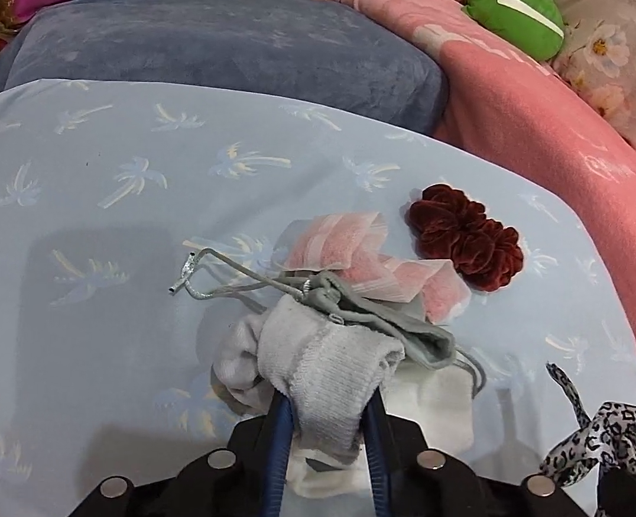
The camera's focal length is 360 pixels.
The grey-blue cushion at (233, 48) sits 402 millimetres from the camera.
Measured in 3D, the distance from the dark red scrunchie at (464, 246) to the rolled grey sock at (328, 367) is 155 millimetres.
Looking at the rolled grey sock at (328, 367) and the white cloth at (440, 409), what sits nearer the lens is the rolled grey sock.
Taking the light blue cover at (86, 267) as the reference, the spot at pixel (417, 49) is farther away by 433 millimetres.
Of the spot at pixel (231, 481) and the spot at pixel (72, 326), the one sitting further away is the spot at pixel (72, 326).
